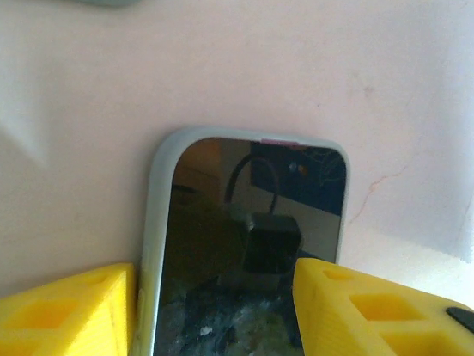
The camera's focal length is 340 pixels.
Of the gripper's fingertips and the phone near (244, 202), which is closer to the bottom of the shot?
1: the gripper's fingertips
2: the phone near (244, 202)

1

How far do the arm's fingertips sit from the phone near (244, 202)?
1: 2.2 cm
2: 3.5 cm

1

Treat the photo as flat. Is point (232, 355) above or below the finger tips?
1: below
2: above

1

